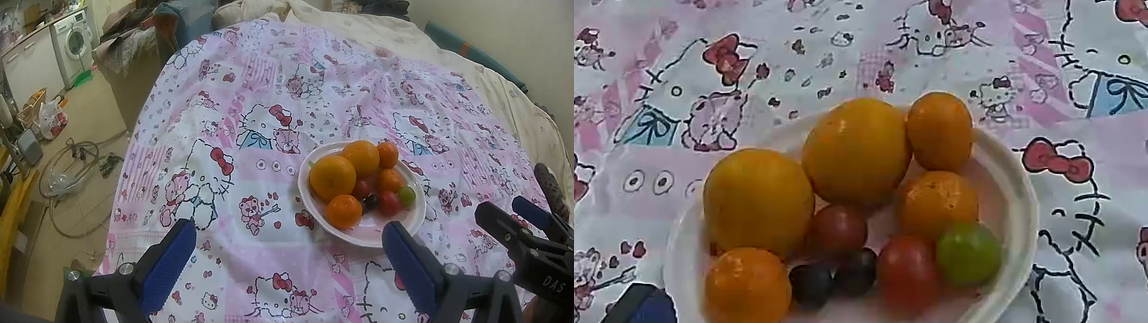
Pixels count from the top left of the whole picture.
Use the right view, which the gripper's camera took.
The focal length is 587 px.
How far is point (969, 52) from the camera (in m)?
0.415
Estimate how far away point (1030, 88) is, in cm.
37.6
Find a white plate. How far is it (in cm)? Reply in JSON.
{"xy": [1015, 250], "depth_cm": 27.4}
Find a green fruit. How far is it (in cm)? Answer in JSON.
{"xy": [968, 252], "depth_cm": 26.9}
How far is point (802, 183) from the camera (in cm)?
30.6
